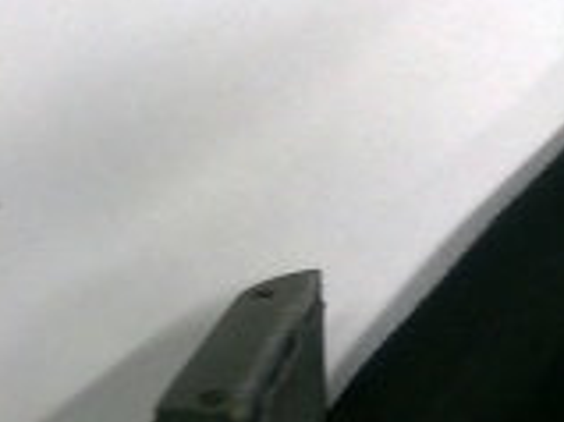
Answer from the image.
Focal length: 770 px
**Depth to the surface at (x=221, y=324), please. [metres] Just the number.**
0.084

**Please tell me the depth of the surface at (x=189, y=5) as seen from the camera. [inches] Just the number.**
5.3

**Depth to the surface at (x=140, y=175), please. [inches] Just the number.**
4.8

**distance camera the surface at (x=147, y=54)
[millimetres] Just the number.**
131

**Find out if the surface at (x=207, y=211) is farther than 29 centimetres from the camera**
No

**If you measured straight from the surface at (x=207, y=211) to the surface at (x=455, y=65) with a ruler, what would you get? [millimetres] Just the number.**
50

